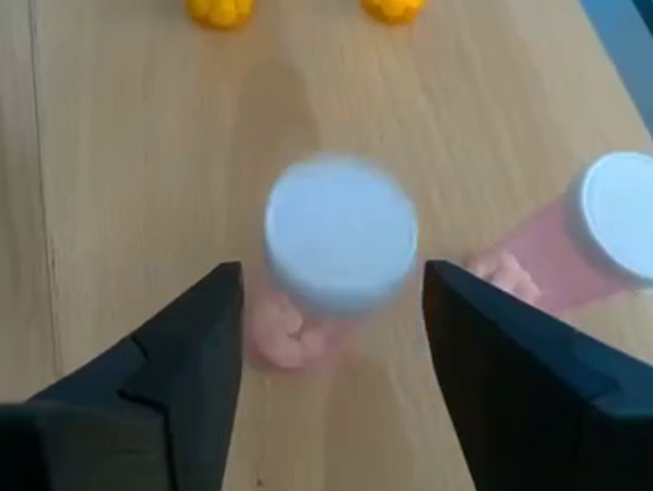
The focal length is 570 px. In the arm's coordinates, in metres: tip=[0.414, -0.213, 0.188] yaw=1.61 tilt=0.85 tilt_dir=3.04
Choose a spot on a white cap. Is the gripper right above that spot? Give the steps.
White cap: pixel (341, 223)
Going straight down, the gripper lands at: (344, 283)
Offset right in the picture ≈ -0.004 m
Offset up in the picture ≈ 0.005 m
Picture right, in the arm's axes = (cos(yaw), sin(yaw)) = (cos(1.61), sin(1.61)) = (-0.039, 0.999)
Picture up, in the arm's axes = (-sin(yaw), cos(yaw)) = (-0.999, -0.039)
Move = offset right · picture right + offset up · picture up = -0.004 · (-0.039, 0.999) + 0.005 · (-0.999, -0.039) = (-0.005, -0.004) m
Goal = tip + move = (0.414, -0.213) + (-0.005, -0.004) = (0.409, -0.217) m
Length of the move = √((-0.005)² + (-0.004)²) = 0.006 m
Lined up (within 0.02 m)? 0.006 < 0.02, so yes
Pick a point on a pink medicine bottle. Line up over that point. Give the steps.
Pink medicine bottle: pixel (616, 241)
Going straight down, the gripper lands at: (344, 283)
Offset right in the picture ≈ 0.047 m
Offset up in the picture ≈ 0.004 m
Picture right, in the arm's axes = (cos(yaw), sin(yaw)) = (cos(1.61), sin(1.61)) = (-0.039, 0.999)
Picture up, in the arm's axes = (-sin(yaw), cos(yaw)) = (-0.999, -0.039)
Move = offset right · picture right + offset up · picture up = 0.047 · (-0.039, 0.999) + 0.004 · (-0.999, -0.039) = (-0.006, 0.047) m
Goal = tip + move = (0.414, -0.213) + (-0.006, 0.047) = (0.408, -0.166) m
Length of the move = √((-0.006)² + 0.047²) = 0.047 m
Lined up before moving (within 0.02 m)? 0.047 ≥ 0.02, so no
